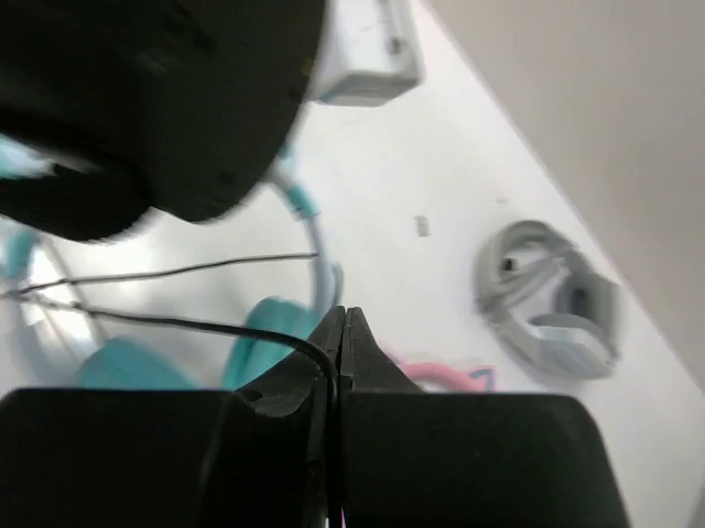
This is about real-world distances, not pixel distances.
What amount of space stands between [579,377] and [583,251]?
25.4cm

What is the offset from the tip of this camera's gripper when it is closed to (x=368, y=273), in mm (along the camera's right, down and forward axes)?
(13, -4, 371)

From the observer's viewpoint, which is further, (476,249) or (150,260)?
(476,249)

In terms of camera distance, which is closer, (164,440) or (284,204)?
(164,440)

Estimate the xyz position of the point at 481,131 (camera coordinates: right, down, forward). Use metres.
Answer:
(0.196, -0.213, 0.707)

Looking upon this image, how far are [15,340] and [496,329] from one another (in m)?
0.513

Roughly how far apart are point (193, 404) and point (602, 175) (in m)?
0.772

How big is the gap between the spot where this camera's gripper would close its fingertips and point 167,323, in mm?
316

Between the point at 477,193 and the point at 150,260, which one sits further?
the point at 477,193

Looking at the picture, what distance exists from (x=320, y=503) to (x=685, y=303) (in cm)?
79.2

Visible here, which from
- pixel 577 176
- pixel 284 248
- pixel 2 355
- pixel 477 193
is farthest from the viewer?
pixel 577 176

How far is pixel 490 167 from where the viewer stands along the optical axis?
0.685 metres

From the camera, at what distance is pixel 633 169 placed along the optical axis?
2.105 feet

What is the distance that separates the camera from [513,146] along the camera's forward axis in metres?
0.730

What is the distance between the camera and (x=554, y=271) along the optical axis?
0.651 m

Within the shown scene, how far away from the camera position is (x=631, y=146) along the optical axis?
62.9 cm

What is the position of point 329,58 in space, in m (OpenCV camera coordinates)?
(-0.010, -0.065, 0.139)

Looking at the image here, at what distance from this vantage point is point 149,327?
39.9cm

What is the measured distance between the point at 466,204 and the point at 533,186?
6.33 inches

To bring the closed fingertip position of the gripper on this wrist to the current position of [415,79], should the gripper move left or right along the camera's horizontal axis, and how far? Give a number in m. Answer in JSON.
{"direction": "right", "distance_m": 0.026}

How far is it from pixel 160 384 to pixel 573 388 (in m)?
0.537

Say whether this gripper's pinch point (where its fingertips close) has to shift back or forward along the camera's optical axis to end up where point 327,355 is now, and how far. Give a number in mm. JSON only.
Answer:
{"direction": "back", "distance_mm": 52}

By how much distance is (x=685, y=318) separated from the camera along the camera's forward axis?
68.3 centimetres

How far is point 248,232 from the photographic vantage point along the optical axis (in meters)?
0.474

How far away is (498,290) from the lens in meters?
0.537

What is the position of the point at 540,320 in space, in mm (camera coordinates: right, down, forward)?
(222, 75, 537)

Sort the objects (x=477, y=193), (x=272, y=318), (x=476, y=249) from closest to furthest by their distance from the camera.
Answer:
(x=272, y=318) < (x=476, y=249) < (x=477, y=193)
